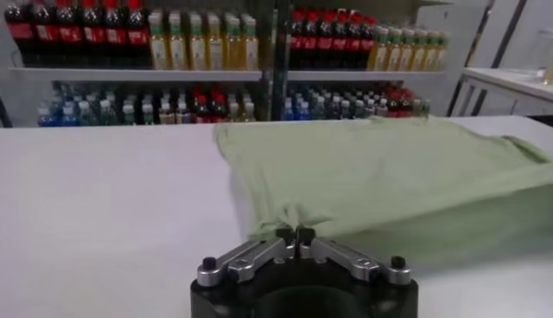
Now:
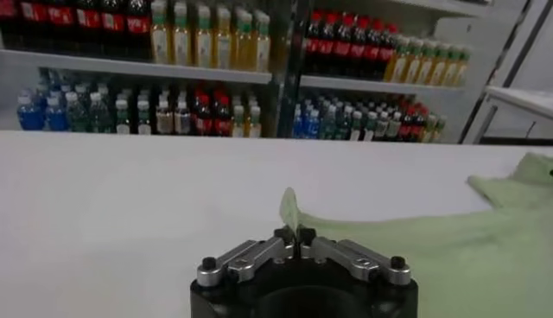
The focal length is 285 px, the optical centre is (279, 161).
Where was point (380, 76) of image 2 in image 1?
[363, 66]
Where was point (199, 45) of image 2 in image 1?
[193, 50]
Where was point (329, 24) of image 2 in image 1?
[312, 21]
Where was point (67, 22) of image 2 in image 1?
[77, 40]
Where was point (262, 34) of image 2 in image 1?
[250, 35]
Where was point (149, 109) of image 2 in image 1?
[153, 111]
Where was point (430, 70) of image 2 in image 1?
[411, 57]
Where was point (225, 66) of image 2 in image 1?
[218, 67]
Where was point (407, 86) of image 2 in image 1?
[390, 74]
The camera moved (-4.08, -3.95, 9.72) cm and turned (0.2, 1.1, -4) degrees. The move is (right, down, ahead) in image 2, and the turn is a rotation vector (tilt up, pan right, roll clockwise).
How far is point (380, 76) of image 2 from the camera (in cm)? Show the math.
In image 1: (363, 66)
Lens distortion: small
Without the rotation = (363, 66) rotated by (-0.2, -1.1, 4) degrees = (363, 73)
Shift in x = 363 − 380 = -17 px
Pixels from centre = 363 − 279 = 84 px
Depth = (focal length × move right − pixels from centre × move ahead) / shift = (285 × (-4.08) − 84 × 9.72) / (-17) = (-1162.8 − 816.48) / (-17) = -1979.28 / (-17) = 116.4 cm
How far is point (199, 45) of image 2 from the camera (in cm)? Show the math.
In image 1: (193, 50)
Lens distortion: small
Without the rotation = (193, 50) rotated by (-0.2, -1.1, 4) degrees = (195, 45)
Shift in x = 195 − 199 = -4 px, too small to triangulate
Depth ≈ 91.9 cm
